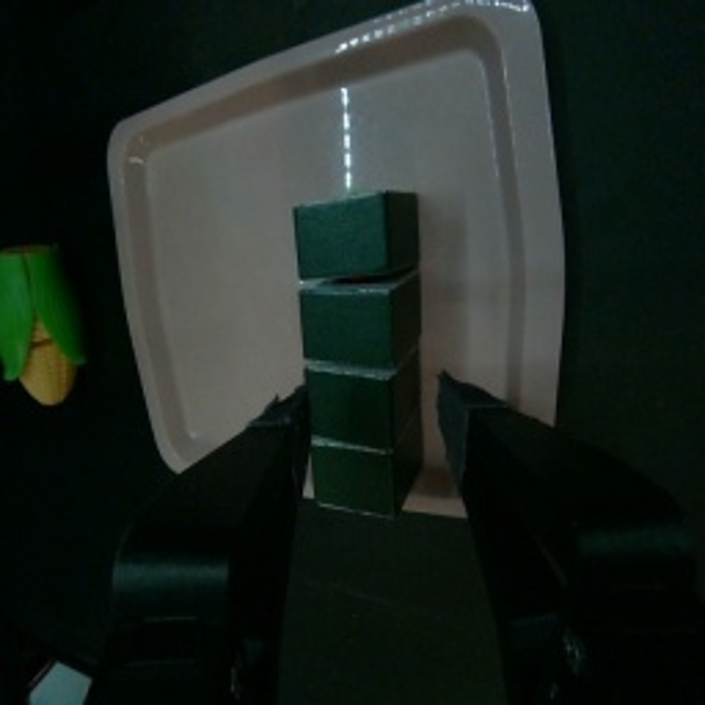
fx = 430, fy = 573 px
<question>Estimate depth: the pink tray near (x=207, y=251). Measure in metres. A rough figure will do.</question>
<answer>approx. 0.25m</answer>
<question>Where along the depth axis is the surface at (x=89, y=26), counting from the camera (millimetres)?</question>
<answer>approx. 255mm</answer>
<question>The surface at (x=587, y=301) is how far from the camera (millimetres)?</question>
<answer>approx. 163mm</answer>
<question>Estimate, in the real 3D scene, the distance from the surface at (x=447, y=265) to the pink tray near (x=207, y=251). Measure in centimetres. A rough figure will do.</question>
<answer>approx. 14cm</answer>
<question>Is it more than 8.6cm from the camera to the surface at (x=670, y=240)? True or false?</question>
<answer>true</answer>
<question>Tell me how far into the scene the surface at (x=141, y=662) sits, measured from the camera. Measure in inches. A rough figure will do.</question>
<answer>approx. 3in</answer>
